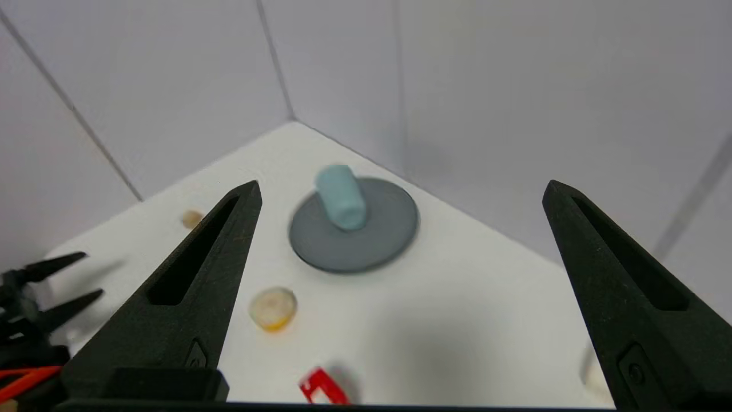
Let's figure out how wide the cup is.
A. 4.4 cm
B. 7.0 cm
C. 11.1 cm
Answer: B
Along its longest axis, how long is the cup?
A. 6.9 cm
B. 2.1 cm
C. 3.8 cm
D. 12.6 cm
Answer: D
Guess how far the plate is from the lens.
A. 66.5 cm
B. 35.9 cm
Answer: A
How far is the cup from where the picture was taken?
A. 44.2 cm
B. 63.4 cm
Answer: B
